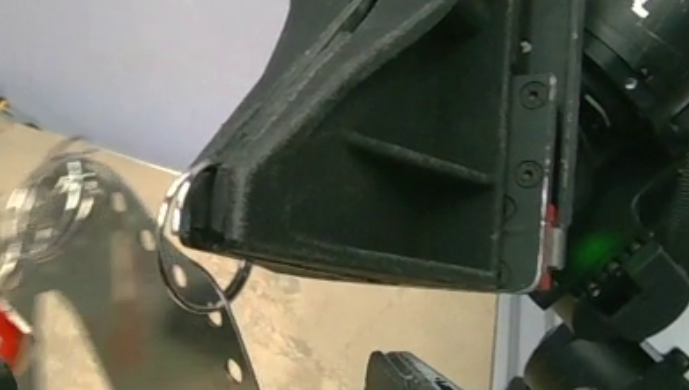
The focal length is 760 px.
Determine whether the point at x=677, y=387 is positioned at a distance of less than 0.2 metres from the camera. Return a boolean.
false
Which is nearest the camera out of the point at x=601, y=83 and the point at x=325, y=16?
the point at x=325, y=16
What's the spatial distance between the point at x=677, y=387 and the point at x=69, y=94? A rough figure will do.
around 0.63 metres
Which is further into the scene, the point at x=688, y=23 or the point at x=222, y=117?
the point at x=222, y=117
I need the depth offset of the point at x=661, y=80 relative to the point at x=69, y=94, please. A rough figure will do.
around -0.53 metres
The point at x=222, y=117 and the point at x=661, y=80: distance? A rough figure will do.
around 0.55 metres
